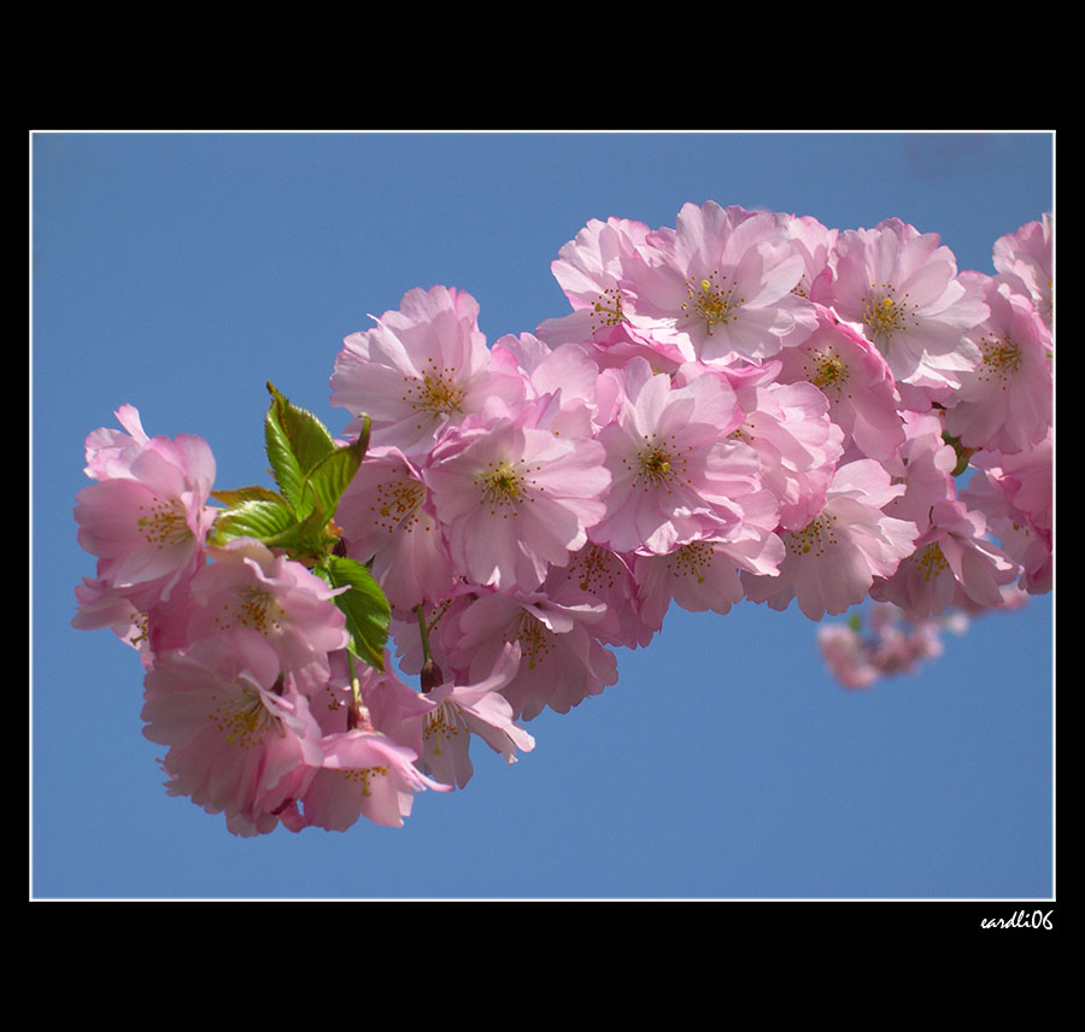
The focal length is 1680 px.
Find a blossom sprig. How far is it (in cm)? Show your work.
Position in the image: (580, 505)
Edges: (74, 621), (1050, 346)
Apparent size = √((1050 − 74)² + (621 − 346)²) = 1014 px
True size ≈ 25.4 cm
Distance = focal length × true size ÷ apparent size = 1680 × 25.4 ÷ 1014 = 42.1 cm
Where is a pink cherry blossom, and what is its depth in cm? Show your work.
Position in the image: (229, 727)
Edges: (193, 645), (273, 826)
Apparent size = √((273 − 193)² + (826 − 645)²) = 198 px
True size ≈ 4.6 cm
Distance = focal length × true size ÷ apparent size = 1680 × 4.6 ÷ 198 = 39.0 cm
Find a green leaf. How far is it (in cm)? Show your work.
Position in the image: (294, 447)
Edges: (271, 383), (303, 516)
Apparent size = √((303 − 271)² + (516 − 383)²) = 137 px
True size ≈ 3.3 cm
Distance = focal length × true size ÷ apparent size = 1680 × 3.3 ÷ 137 = 40.5 cm
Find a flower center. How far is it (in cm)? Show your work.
Position in the image: (252, 611)
Edges: (215, 617), (282, 611)
Apparent size = √((282 − 215)² + (617 − 611)²) = 67 px
True size ≈ 1.5 cm
Distance = focal length × true size ÷ apparent size = 1680 × 1.5 ÷ 67 = 37.6 cm
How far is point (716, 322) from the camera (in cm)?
44.8
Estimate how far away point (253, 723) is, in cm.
39.2
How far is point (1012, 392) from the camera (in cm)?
50.1
